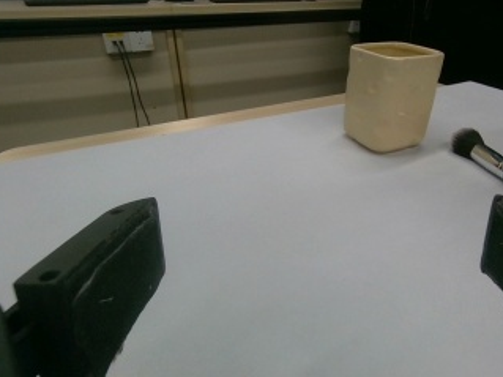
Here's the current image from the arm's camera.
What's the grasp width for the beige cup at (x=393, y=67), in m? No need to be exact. 0.09
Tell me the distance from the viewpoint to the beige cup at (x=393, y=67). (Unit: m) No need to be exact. 0.34
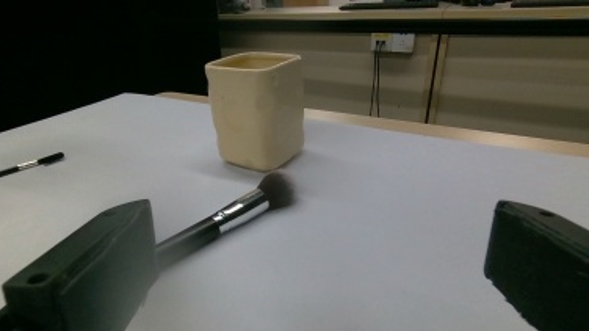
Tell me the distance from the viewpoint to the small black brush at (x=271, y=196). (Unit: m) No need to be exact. 0.30
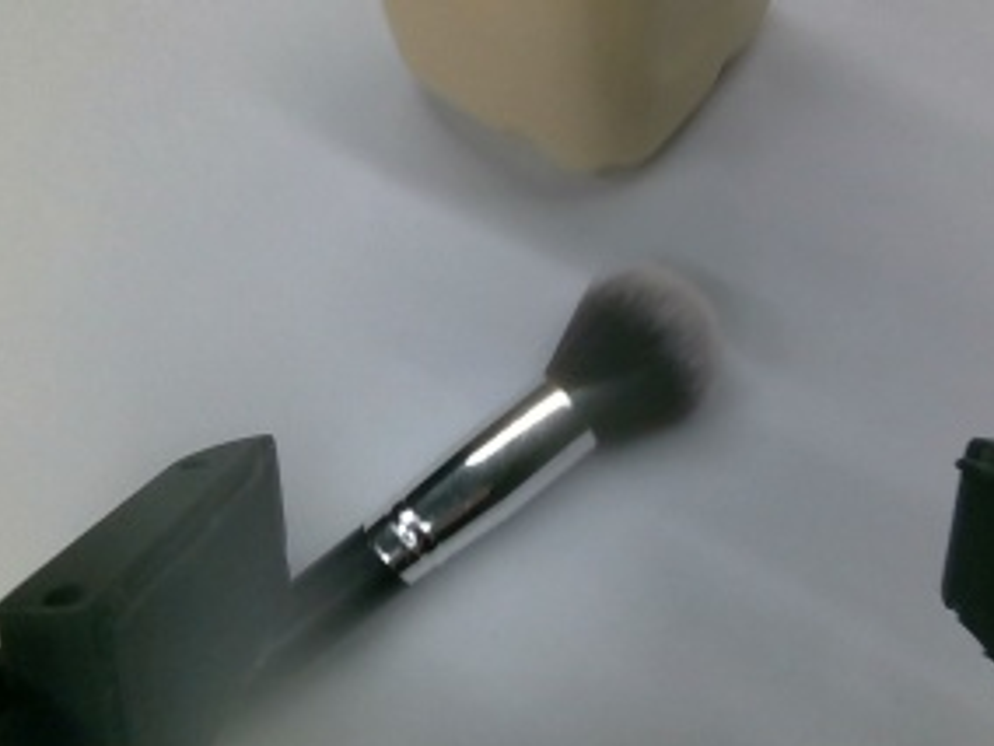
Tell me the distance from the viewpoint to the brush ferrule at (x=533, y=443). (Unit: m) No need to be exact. 0.16
